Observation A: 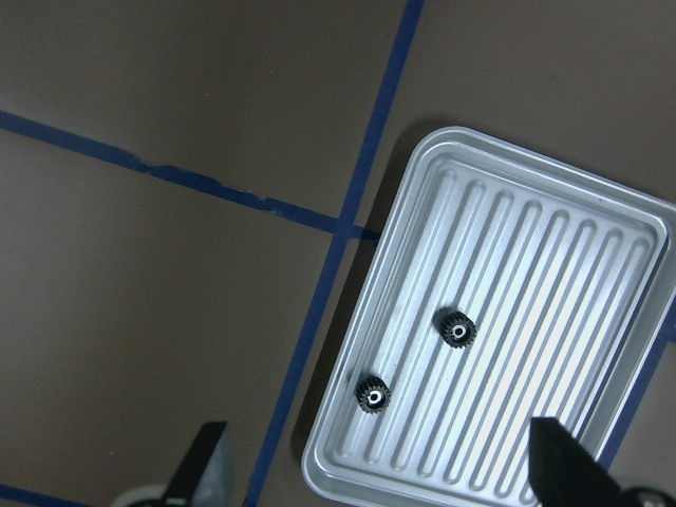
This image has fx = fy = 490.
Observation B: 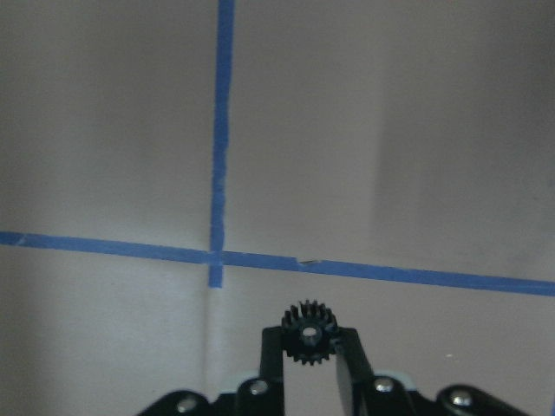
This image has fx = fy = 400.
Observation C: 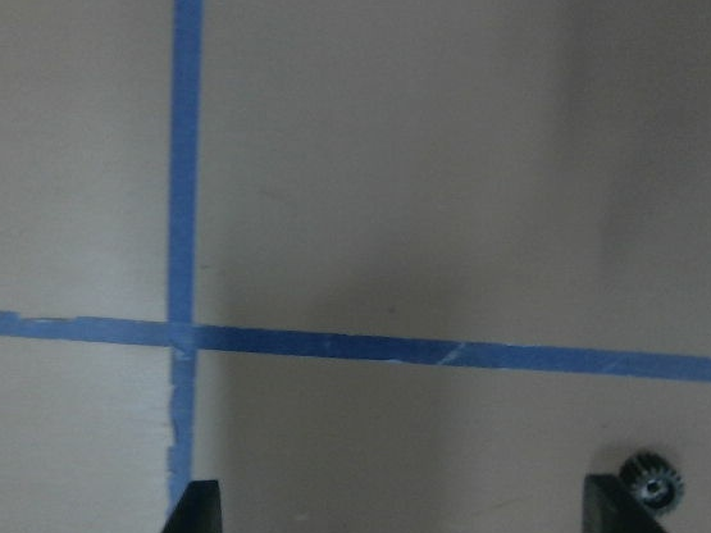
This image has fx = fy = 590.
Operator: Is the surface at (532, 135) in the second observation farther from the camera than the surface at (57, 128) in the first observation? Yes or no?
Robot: No
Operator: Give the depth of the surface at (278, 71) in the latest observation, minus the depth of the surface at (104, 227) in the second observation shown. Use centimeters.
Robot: -7.6 cm
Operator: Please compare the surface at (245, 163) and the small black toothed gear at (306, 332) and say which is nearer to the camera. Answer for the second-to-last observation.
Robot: The small black toothed gear at (306, 332)
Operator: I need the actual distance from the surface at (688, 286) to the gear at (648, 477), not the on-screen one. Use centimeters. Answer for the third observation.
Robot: 7.1 cm
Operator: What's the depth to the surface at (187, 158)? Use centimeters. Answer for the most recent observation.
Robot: 20.6 cm
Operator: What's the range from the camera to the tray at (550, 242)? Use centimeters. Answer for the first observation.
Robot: 32.1 cm
